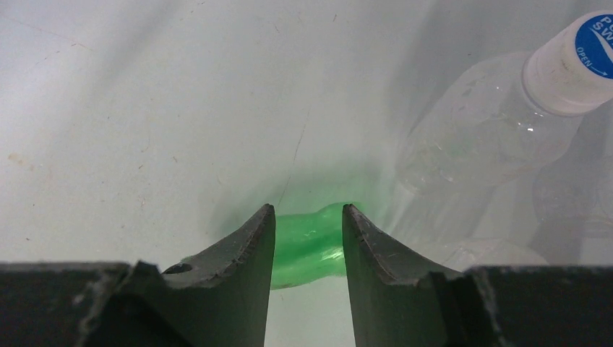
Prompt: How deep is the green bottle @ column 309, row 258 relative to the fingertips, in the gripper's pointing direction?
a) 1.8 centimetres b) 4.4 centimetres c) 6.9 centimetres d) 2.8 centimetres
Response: b

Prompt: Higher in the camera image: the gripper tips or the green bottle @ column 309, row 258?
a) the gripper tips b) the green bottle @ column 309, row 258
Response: a

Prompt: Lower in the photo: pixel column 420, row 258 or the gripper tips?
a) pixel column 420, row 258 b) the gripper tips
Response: a

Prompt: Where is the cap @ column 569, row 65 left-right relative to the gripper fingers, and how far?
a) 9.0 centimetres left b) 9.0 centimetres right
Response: b

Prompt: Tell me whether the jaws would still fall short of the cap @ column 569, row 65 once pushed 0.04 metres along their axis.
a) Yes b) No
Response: b

